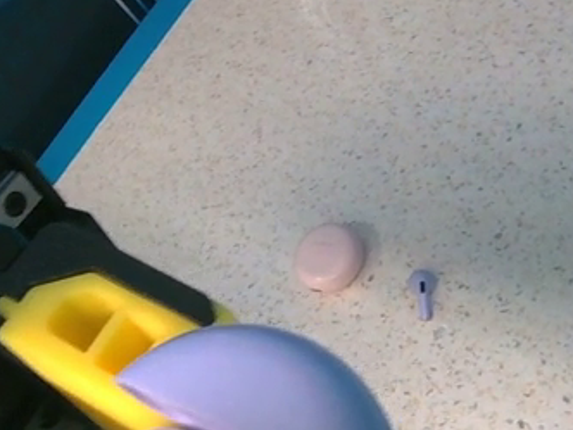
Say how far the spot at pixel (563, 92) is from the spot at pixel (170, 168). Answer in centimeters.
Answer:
Roughly 33.7cm
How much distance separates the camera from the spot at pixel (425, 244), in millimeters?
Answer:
Roughly 440mm
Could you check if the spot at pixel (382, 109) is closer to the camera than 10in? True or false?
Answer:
False
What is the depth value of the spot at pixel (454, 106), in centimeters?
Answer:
Roughly 49.2cm
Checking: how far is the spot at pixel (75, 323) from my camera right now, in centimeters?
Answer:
Roughly 12.3cm
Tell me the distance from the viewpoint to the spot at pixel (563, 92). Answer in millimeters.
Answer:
Roughly 451mm
